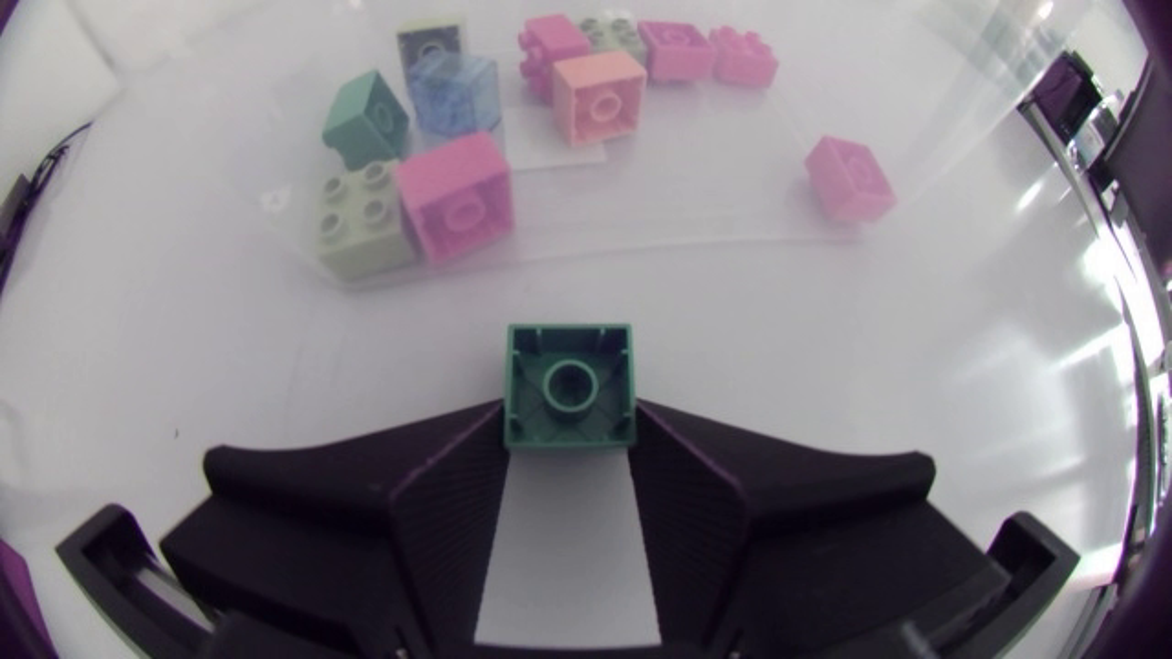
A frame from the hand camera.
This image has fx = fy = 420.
<question>How much distance lies between the pink brick near (x=453, y=180) and the dark green duplo brick near (x=568, y=367), point to point in inches?</question>
<answer>Approximately 2.4 in.</answer>
<question>the pink brick near (x=453, y=180), width
Report lengths in inches.</question>
<answer>Approximately 1.2 in.</answer>
